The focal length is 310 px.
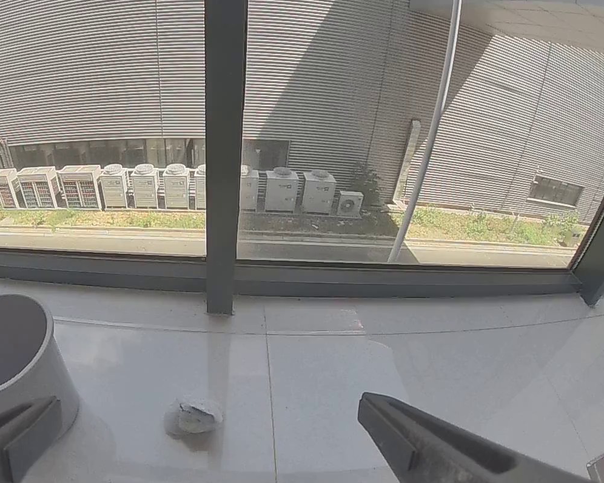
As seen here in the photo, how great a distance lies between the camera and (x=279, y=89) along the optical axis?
663 mm

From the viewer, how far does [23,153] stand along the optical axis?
59.2cm

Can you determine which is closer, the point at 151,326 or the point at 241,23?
the point at 241,23

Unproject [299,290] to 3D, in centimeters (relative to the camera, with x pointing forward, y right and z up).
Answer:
(86.5, -0.5, -13.3)

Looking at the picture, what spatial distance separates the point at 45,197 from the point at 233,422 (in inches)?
29.89

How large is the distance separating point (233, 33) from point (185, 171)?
0.369 metres

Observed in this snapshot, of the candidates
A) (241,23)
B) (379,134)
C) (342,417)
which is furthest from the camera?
(379,134)

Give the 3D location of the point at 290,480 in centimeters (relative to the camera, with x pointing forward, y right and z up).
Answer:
(47.4, 0.4, -41.3)

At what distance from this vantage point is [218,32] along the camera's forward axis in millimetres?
434

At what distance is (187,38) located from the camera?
557 mm

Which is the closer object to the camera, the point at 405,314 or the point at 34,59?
the point at 34,59

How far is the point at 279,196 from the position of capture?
80.4 centimetres

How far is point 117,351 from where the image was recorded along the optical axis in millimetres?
601

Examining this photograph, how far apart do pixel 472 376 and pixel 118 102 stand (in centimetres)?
106.9

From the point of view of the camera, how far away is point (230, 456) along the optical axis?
48.5 cm

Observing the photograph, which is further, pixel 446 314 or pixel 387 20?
pixel 446 314

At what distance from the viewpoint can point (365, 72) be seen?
0.672 metres

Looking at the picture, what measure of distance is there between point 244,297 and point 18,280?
27.29 inches

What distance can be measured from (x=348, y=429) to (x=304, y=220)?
0.516 m

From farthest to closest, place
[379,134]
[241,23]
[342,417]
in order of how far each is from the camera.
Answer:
[379,134] → [342,417] → [241,23]

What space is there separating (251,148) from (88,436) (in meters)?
0.709

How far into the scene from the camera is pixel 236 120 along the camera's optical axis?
517 millimetres

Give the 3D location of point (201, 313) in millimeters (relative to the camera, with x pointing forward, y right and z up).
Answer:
(754, -247, -184)
